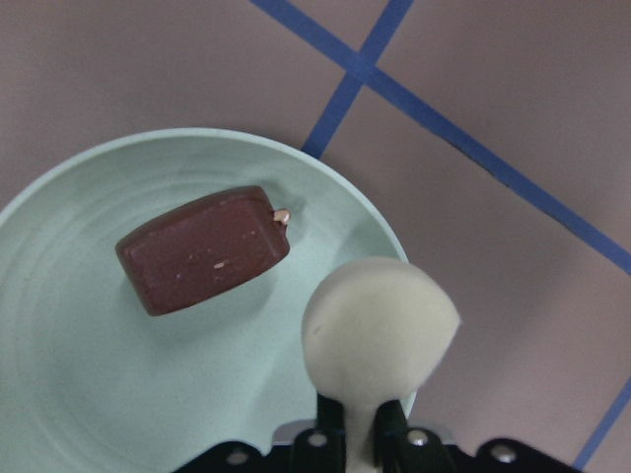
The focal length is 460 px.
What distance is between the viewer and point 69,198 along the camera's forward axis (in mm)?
185

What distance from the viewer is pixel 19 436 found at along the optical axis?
0.198m

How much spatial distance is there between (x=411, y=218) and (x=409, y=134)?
42 mm

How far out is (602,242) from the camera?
0.255 m

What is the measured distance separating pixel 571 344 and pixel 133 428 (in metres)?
0.240

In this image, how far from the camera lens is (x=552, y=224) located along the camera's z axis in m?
0.248

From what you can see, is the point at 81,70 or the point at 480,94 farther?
the point at 480,94

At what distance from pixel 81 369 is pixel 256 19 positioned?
0.177 m

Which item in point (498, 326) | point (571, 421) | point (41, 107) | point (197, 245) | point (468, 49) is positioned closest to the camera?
point (197, 245)

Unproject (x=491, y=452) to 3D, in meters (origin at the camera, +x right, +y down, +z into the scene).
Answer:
(0.040, 0.050, 0.105)

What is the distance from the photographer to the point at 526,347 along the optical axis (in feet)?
0.843

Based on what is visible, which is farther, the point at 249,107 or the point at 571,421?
the point at 571,421

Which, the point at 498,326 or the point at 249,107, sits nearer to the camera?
the point at 249,107

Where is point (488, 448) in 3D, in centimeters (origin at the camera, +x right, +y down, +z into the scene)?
(4.0, 5.0, 10.7)

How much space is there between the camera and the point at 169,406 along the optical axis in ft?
0.721

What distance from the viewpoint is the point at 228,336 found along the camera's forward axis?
0.722 ft

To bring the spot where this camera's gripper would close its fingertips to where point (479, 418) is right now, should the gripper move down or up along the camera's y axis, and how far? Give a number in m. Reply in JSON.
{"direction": "down", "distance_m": 0.045}

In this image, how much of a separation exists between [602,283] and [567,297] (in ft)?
0.078

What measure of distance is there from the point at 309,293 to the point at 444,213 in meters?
0.080

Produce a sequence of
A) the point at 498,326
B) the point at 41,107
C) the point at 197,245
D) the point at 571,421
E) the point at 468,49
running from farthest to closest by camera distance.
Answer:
the point at 571,421, the point at 498,326, the point at 468,49, the point at 41,107, the point at 197,245

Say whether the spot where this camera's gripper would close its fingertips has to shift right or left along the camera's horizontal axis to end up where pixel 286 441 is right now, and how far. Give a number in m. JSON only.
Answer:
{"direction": "left", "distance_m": 0.021}

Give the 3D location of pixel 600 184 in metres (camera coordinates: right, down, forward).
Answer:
(0.154, -0.028, 0.250)

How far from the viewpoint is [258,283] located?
0.715ft

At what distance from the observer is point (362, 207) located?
19.9 centimetres

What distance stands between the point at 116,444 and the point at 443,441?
0.555ft

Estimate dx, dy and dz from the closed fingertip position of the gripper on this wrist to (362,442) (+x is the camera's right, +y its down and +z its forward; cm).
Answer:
(0.1, 0.3, -2.6)

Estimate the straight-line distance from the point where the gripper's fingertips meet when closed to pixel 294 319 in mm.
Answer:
71
